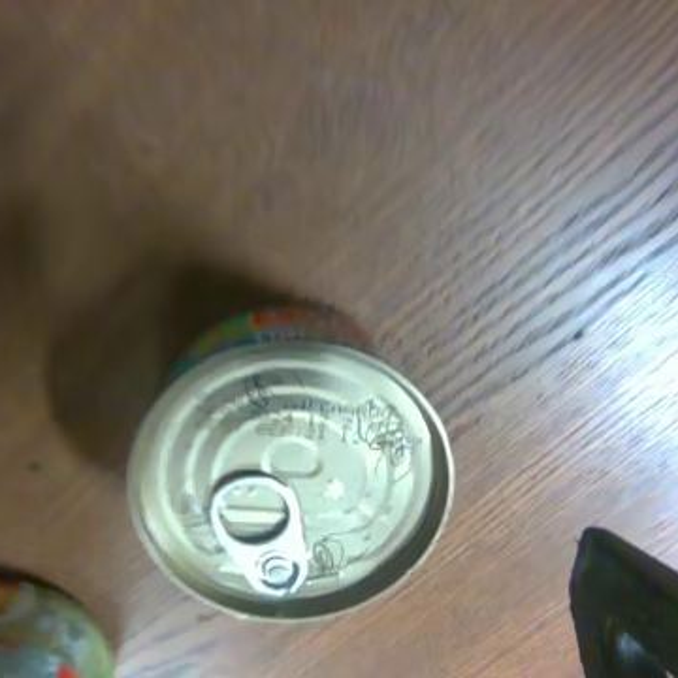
> The jar located at x=46, y=641 is the target. How far do I shift sideways and vertically to align (meters)? Digits only. Use signs: + is right and up.
[-0.069, -0.081]
> Robot, is the can located at x=290, y=481 under 0.027 meters from your finger tips? (yes/no)
no
> would 0.04 meters of forward travel leave the gripper short of the jar located at x=46, y=641
(yes/no)
yes
